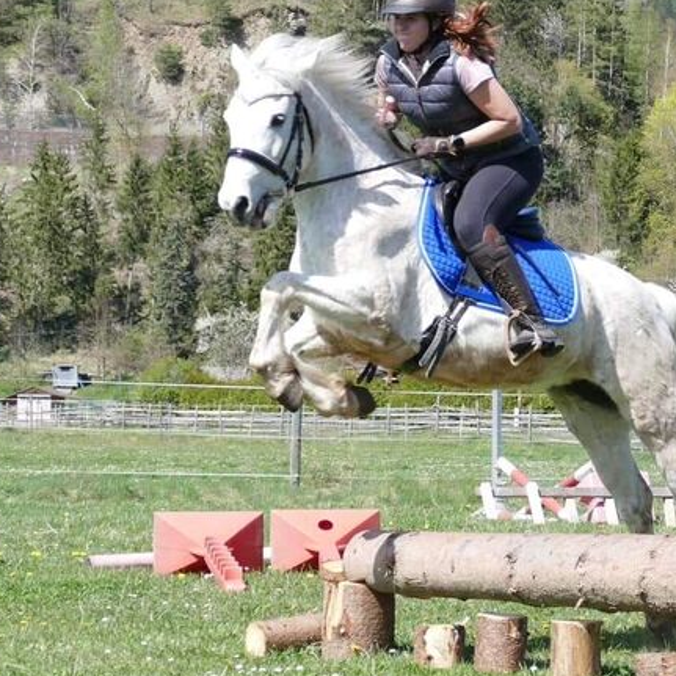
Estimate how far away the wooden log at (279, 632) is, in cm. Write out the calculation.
Endpoints: (244, 641), (322, 628)
Actual size ≈ 38.8 cm
Size in pixels = √((322 - 244)² + (641 - 628)²) = 79 px
Focal length ≈ 1460 px
Depth = focal length × actual size / size in pixels = 1460 × 38.8 / 79 = 717.1 cm
